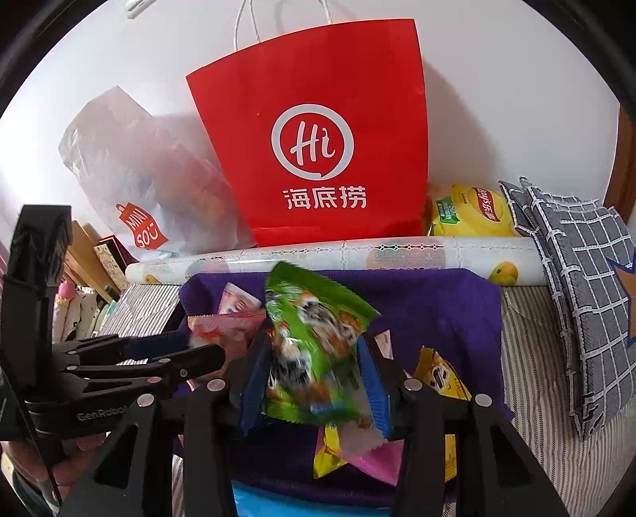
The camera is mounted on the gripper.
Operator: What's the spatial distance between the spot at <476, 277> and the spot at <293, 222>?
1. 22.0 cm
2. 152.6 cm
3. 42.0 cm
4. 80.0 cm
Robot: 1. 22.0 cm
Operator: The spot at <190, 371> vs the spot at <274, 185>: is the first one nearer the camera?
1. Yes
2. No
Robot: 1. Yes
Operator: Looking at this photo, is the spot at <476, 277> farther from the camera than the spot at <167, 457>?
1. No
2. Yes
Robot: 2. Yes
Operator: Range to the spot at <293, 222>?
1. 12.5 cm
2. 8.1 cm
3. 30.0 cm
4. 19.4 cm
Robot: 3. 30.0 cm
